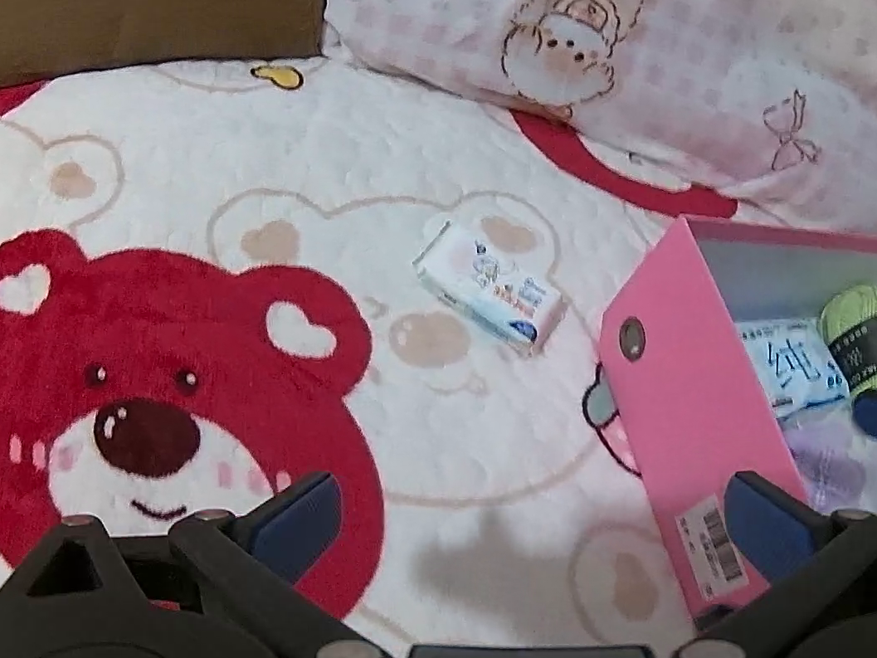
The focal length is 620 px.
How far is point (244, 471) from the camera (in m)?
0.262
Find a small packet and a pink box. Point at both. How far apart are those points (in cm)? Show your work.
Small packet: at (489, 295), depth ≈ 35.4 cm
Pink box: at (674, 419), depth ≈ 31.7 cm
Gap across the image ≈ 11.9 cm
Depth gap = 35.4 − 31.7 = 3.7 cm
Distance = √(gap across the image² + depth gap²) = √(11.9² + 3.7²) = 12.5 cm
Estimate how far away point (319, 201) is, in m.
0.356
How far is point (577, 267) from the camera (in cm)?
41.0
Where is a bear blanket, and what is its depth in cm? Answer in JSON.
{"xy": [104, 285], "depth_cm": 27.3}
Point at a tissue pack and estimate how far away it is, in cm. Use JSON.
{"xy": [788, 365], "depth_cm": 41.3}
